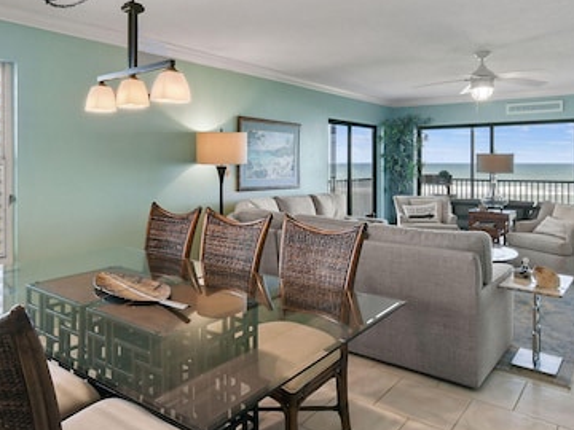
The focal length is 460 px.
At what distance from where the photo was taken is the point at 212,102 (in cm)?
474

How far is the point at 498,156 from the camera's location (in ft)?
22.8

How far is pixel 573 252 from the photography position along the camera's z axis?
5.30 m

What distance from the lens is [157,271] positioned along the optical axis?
2.74m

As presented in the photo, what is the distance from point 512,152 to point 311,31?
206 inches

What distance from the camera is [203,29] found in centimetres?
366

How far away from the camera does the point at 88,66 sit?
3.56 meters

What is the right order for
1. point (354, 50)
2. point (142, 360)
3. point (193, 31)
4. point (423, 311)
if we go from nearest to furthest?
point (142, 360), point (423, 311), point (193, 31), point (354, 50)

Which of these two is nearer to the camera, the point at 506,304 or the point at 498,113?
the point at 506,304

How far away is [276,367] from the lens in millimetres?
1706

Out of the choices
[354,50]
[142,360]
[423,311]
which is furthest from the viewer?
[354,50]

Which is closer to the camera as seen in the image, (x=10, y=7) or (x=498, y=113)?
(x=10, y=7)

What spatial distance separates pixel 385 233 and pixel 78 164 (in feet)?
7.84

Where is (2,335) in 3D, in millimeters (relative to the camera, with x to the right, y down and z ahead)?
(-594, 246, 966)

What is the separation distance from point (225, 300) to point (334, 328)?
53 centimetres

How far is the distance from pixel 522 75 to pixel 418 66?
3.43 ft

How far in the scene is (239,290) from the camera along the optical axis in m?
2.44

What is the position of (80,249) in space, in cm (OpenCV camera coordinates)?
(-165, 26, 366)

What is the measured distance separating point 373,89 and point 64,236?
498 centimetres

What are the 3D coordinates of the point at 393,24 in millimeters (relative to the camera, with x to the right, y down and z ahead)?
(835, -1520, 3570)

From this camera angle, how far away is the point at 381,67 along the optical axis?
207 inches

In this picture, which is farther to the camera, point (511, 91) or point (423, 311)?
point (511, 91)

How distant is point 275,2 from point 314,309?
2.07 metres
